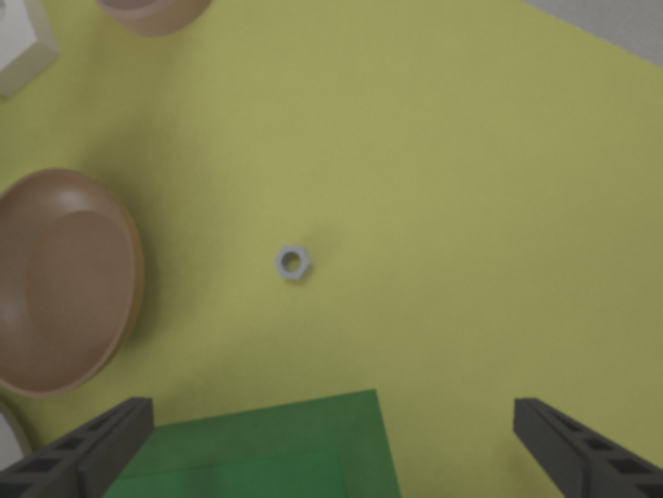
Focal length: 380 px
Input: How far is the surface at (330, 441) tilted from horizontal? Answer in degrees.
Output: 90°
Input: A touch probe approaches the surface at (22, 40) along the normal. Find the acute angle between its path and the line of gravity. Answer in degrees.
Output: 1°
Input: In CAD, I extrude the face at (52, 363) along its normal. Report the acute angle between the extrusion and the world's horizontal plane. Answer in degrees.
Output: 53°
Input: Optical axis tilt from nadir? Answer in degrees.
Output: 17°
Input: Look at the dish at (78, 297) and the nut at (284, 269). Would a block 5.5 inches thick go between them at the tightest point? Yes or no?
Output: no
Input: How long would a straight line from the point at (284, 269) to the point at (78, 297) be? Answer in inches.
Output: 5.4 inches
